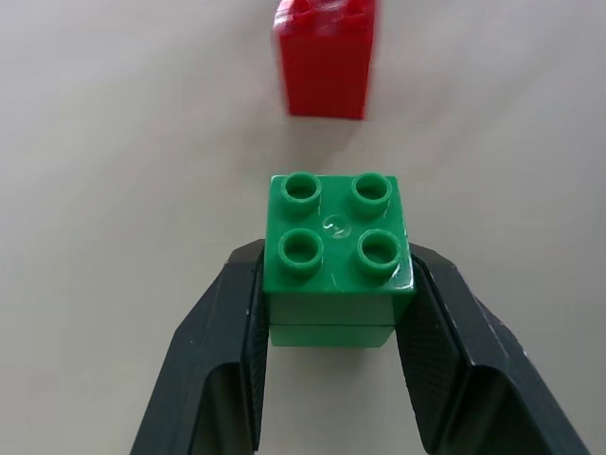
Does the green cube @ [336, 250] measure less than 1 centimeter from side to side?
No

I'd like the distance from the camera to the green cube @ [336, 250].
7.9 centimeters

